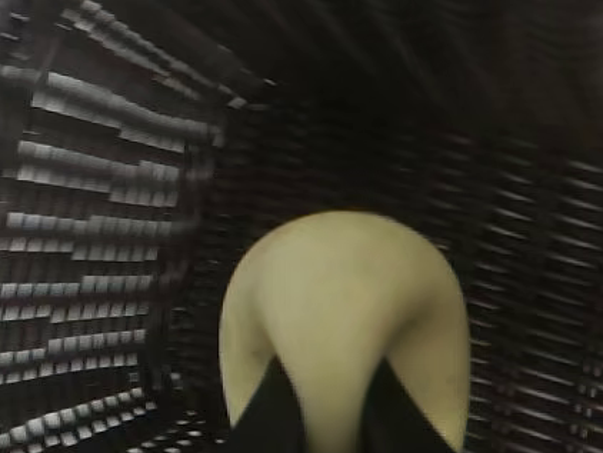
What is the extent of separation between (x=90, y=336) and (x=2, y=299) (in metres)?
0.037

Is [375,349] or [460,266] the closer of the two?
[375,349]

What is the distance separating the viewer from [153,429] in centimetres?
26.0

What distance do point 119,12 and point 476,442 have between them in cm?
16.9

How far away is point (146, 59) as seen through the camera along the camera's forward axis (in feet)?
0.793

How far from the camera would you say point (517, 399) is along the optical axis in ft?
0.725

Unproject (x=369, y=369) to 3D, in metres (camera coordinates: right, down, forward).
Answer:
(0.010, 0.021, 0.107)

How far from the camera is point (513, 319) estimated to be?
22.4 centimetres

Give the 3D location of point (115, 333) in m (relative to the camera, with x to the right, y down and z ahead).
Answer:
(-0.068, 0.039, 0.269)

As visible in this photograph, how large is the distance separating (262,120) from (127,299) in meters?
0.082

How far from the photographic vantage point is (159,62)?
0.801ft

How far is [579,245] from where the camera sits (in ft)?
0.713

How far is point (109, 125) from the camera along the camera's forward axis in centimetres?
24.5

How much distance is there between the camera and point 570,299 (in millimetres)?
217

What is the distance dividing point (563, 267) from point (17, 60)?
6.76 inches

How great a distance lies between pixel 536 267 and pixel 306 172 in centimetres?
8.5

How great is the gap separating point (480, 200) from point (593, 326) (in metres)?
0.050

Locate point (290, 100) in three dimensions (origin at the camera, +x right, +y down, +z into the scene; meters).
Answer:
(-0.004, -0.045, 0.262)

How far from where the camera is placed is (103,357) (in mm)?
266

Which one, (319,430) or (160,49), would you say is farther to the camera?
(160,49)

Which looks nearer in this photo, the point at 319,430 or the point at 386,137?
the point at 319,430
